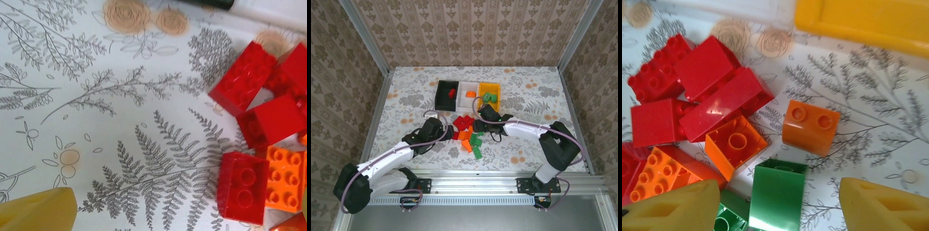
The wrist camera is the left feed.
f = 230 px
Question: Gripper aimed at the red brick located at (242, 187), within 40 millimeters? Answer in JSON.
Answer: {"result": false}

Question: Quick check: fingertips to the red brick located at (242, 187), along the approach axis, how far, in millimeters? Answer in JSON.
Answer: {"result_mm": 60}

